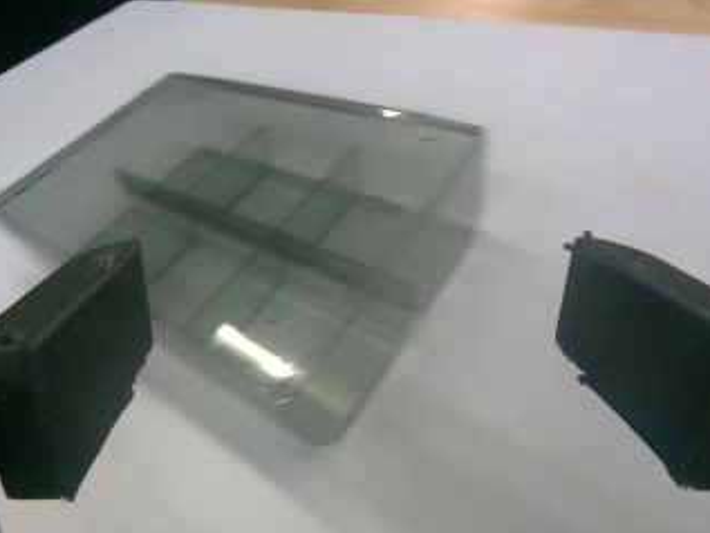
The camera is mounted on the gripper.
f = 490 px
Find the box. Give the pixel, then the depth in inches. Don't guess: give skip if it isn't shown.

260,234, 8 inches

Which is at less depth: pixel 5,455 or pixel 361,77?

Pixel 5,455.

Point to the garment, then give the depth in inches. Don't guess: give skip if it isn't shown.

skip

depth of pixel 63,59
[inches] A rough figure will do.

18 inches.

